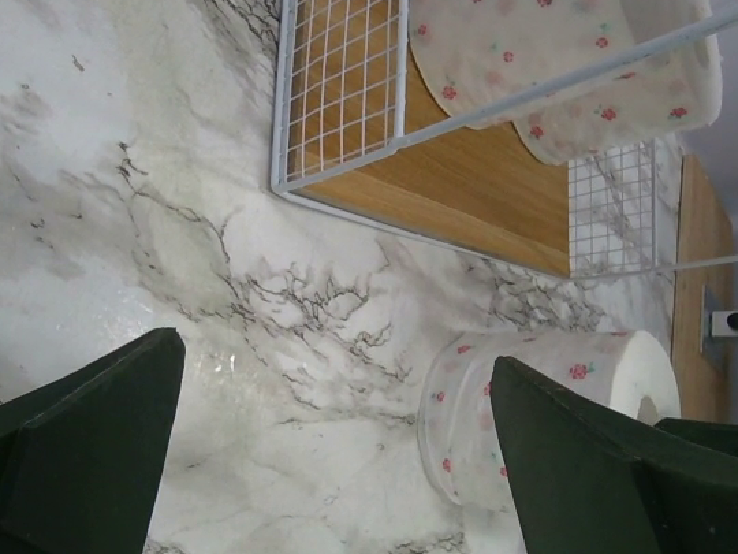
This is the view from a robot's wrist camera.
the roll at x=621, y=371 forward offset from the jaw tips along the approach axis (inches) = 2.4
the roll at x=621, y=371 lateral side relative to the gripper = right
